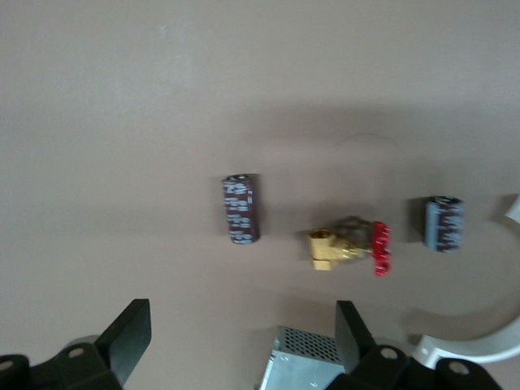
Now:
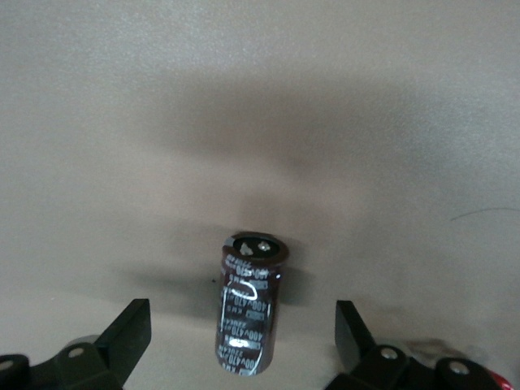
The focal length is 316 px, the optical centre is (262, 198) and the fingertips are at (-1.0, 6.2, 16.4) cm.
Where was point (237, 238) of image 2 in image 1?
[228, 177]
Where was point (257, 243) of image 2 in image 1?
[238, 176]
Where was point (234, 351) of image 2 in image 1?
[238, 232]
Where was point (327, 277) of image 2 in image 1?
[280, 191]
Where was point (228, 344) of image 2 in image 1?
[234, 228]
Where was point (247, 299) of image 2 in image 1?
[237, 201]
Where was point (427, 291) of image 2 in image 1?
[336, 188]
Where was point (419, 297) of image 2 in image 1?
[333, 193]
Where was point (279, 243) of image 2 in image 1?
[249, 175]
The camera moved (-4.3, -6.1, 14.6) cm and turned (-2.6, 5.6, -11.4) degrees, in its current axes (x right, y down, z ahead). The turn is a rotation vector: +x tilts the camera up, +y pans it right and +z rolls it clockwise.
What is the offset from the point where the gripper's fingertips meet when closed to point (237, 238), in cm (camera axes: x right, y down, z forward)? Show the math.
Match in image 1: (228, 177)
Lens distortion: small
Without the rotation = (228, 177) rotated by (2.6, -5.6, 11.4) degrees = (203, 153)
Disparity in y = 153 - 238 = -85 px
Pixels from centre = 153 - 198 = -45 px
Depth = (focal length · move down - pixels from centre · move ahead) / disparity = (316 · (-6.1) - (-45) · 14.6) / (-85) = (-1927.6 - (-657)) / (-85) = -1270.6 / (-85) = 14.9 cm
Right of the camera = (x - centre x) · depth / focal length = (237 - 262) · 14.9 / 316 = -1.2 cm
Down from the camera = (y - centre y) · depth / focal length = (238 - 198) · 14.9 / 316 = 1.9 cm
From the fingertips = (right, down, depth) - fingertips = (-1.2, 1.9, 14.9) - (-1.0, 6.2, 16.4) = (-0.2, -4.3, -1.5) cm
Between the fingers? no
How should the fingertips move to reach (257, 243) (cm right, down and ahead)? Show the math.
Match in image 1: (238, 176)
Lens distortion: small
Without the rotation = (238, 176) rotated by (2.6, -5.6, 11.4) degrees = (213, 154)
Disparity in y = 154 - 243 = -89 px
Pixels from centre = 154 - 198 = -44 px
Depth = (focal length · move down - pixels from centre · move ahead) / disparity = (316 · (-6.1) - (-44) · 14.6) / (-89) = (-1927.6 - (-642.4)) / (-89) = -1285.2 / (-89) = 14.4 cm
Right of the camera = (x - centre x) · depth / focal length = (257 - 262) · 14.4 / 316 = -0.2 cm
Down from the camera = (y - centre y) · depth / focal length = (243 - 198) · 14.4 / 316 = 2.1 cm
From the fingertips = (right, down, depth) - fingertips = (-0.2, 2.1, 14.4) - (-1.0, 6.2, 16.4) = (0.8, -4.1, -2.0) cm
Between the fingers? no
